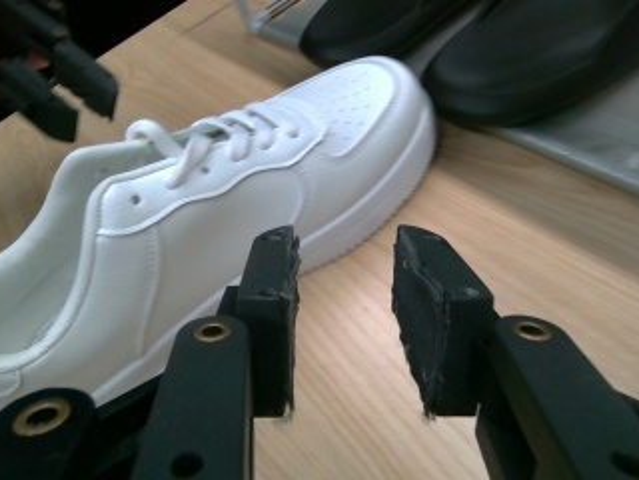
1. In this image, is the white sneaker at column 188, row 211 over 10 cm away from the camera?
Yes.
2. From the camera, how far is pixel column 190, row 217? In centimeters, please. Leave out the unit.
17.6
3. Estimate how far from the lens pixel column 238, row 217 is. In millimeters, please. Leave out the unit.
191
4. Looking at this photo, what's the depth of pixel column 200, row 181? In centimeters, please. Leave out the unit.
17.9
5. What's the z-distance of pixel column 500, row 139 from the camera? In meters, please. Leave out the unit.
0.265
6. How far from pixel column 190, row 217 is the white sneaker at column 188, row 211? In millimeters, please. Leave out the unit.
3
